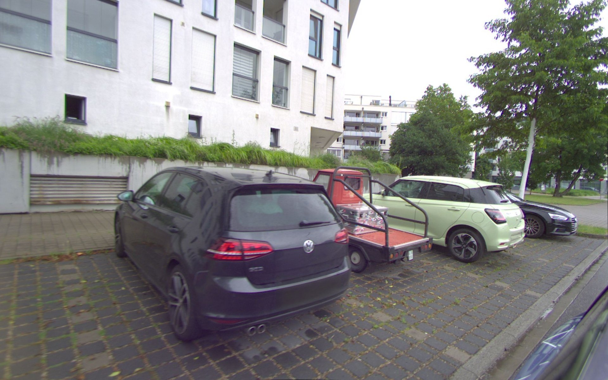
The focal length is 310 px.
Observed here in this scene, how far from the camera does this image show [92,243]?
5018mm

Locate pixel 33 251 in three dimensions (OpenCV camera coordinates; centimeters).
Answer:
(-378, 88, 446)

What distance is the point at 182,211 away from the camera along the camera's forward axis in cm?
305

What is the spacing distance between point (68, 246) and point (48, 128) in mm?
4689

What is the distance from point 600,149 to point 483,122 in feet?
104

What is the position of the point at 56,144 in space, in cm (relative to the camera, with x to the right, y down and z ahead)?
(-576, -94, 744)

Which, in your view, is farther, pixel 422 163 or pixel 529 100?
pixel 422 163

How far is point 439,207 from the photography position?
615 cm

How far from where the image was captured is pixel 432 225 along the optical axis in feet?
20.6

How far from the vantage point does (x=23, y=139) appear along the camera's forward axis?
23.1 ft

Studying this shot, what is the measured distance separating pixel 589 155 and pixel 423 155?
665 inches

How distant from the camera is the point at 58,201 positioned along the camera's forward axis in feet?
24.9

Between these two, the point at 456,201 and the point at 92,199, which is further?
the point at 92,199

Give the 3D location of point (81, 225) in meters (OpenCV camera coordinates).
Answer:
(-4.35, 0.75, 6.26)

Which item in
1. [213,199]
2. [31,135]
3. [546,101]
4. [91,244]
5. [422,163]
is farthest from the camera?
[422,163]

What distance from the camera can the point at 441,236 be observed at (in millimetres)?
6130

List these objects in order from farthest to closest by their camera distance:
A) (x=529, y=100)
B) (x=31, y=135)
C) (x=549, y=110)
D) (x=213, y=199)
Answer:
1. (x=529, y=100)
2. (x=549, y=110)
3. (x=31, y=135)
4. (x=213, y=199)

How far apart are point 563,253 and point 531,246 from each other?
63 cm

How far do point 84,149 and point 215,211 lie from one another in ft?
22.2

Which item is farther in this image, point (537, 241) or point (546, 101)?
point (546, 101)

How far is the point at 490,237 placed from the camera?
5462 millimetres

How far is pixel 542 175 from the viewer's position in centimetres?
3664

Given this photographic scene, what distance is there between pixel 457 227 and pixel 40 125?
972 centimetres
